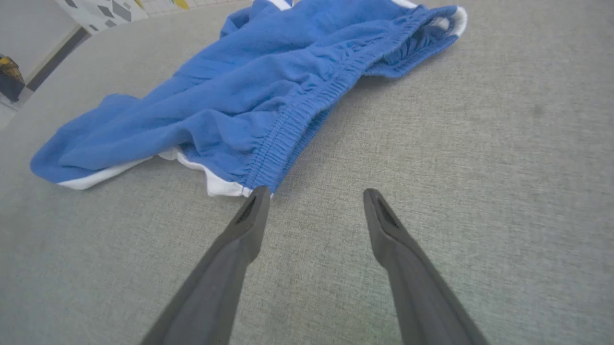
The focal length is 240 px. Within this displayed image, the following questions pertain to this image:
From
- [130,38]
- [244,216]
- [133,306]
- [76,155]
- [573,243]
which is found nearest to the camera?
[244,216]

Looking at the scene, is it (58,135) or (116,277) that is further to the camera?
(58,135)

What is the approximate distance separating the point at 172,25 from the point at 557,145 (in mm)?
469

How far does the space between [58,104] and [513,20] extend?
553 millimetres

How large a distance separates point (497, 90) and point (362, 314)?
0.557 feet

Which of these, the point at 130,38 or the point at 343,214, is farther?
the point at 130,38

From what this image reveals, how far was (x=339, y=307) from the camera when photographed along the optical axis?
0.130 m

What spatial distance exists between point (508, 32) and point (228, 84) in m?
0.225

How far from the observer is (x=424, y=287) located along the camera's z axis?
0.207 ft

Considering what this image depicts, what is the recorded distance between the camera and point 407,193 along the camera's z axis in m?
0.144

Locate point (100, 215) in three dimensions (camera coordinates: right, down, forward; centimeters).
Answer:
(-18.3, 3.9, 20.4)

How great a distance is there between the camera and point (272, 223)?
158 mm

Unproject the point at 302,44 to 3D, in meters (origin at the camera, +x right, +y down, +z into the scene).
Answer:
(-0.004, -0.102, 0.191)

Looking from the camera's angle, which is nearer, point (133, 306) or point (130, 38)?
point (133, 306)

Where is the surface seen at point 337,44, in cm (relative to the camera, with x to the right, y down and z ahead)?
(2.2, -9.2, 17.2)

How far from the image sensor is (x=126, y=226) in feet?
0.625

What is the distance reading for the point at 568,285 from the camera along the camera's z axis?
107 mm

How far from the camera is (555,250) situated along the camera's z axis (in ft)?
0.373

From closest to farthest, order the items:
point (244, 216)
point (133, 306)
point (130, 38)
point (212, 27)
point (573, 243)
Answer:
point (244, 216), point (573, 243), point (133, 306), point (212, 27), point (130, 38)

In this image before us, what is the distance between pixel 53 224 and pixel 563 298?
385 millimetres

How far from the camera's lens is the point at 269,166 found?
0.137m

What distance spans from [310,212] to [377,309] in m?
0.066

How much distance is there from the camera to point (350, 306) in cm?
12.9
